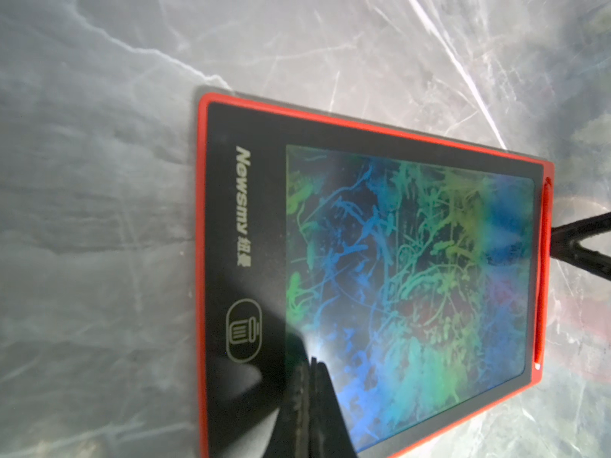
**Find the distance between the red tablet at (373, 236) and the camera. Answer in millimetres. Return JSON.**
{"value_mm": 109}

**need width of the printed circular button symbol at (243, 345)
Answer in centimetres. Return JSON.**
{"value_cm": 1.2}

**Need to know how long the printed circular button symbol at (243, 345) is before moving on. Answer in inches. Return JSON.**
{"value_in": 0.8}

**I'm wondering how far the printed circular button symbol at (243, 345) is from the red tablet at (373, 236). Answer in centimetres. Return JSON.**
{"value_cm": 6.4}

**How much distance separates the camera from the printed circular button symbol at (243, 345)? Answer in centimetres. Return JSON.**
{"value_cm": 8.7}

